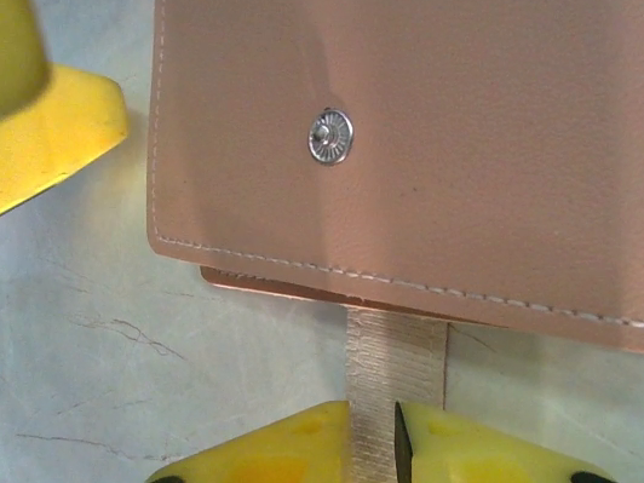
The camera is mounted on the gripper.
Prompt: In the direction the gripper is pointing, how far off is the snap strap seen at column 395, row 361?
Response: 8 mm

